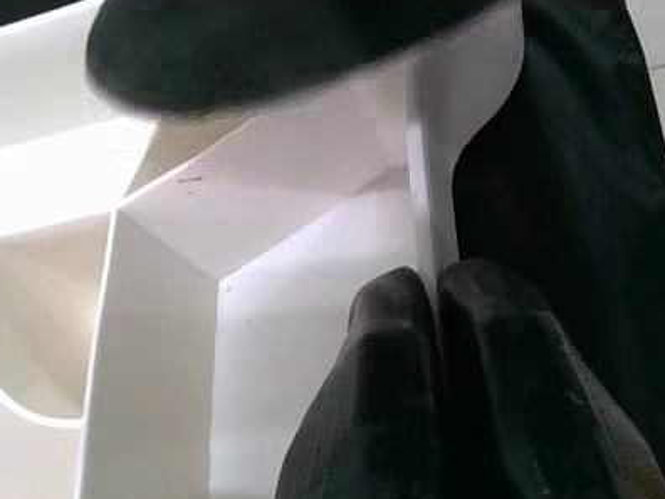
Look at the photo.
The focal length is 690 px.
How far apart are the spot at pixel (128,362) and the spot at pixel (351,271) in real space, point to point?
Options: 3.5 cm | 9.8 cm | 7.0 cm | 4.9 cm
4.9 cm
Please tell me the depth of the spot at pixel (351,271) as seen from the camera.
Options: 9.2 cm | 39.6 cm | 14.9 cm | 24.3 cm
14.9 cm
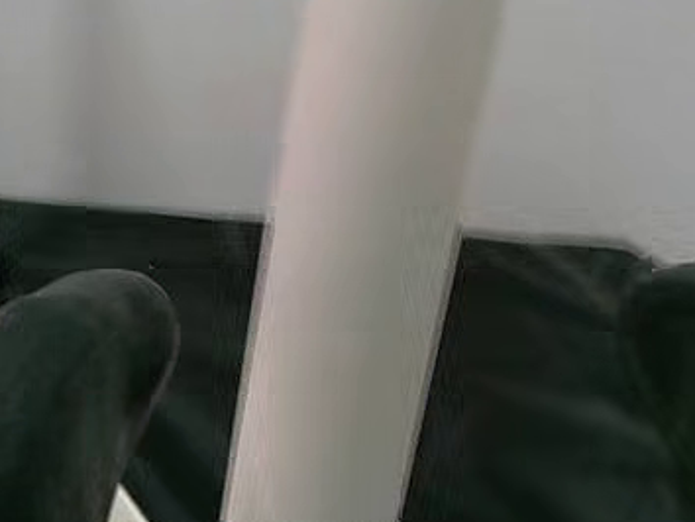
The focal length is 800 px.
How far apart are the spot at pixel (370,228) and the spot at pixel (299,330) in real space, point to point?
Options: 2.5 cm | 1.3 cm | 4.6 cm | 8.6 cm
2.5 cm
Please tell me the depth of the spot at pixel (370,228) as seen from the camera.
Options: 23.7 cm | 14.2 cm
14.2 cm
